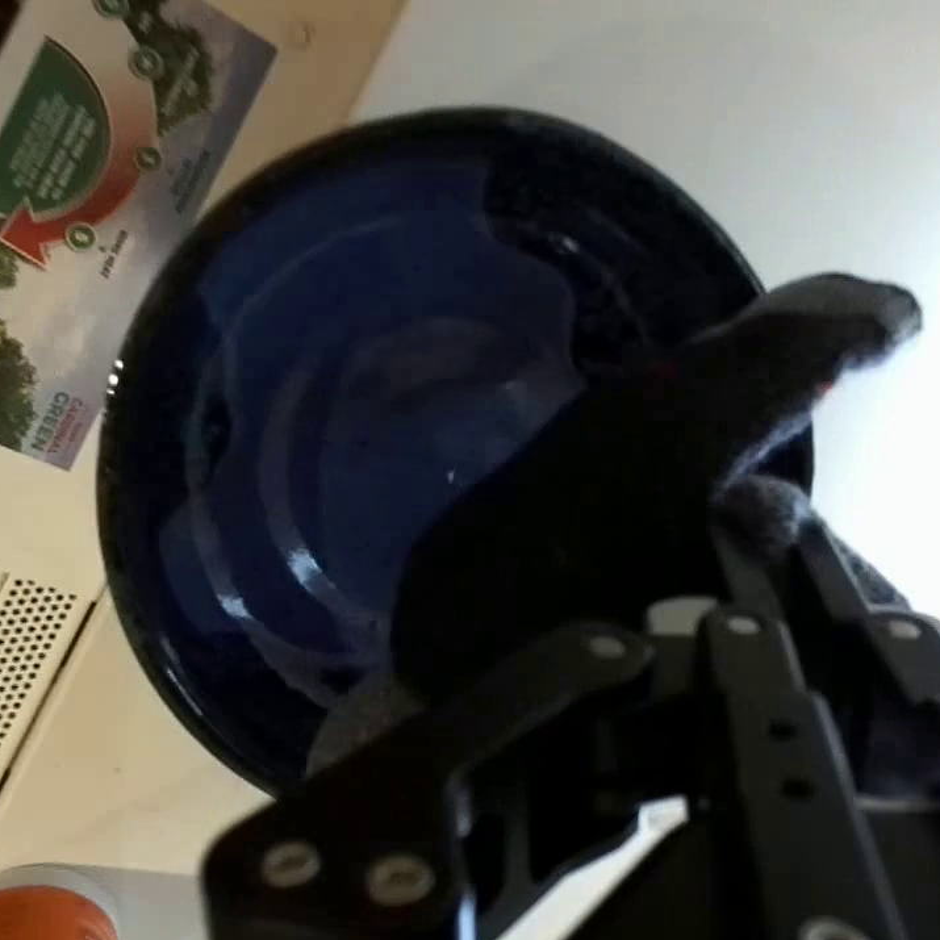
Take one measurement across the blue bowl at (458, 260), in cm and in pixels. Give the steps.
Physical span ≈ 16.0 cm
Edges: (126, 631), (596, 134)
Span in the image = √((596 - 126)² + (631 - 134)²) = 684 px
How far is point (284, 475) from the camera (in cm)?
24.8
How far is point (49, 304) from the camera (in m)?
0.39
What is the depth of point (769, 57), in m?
0.31
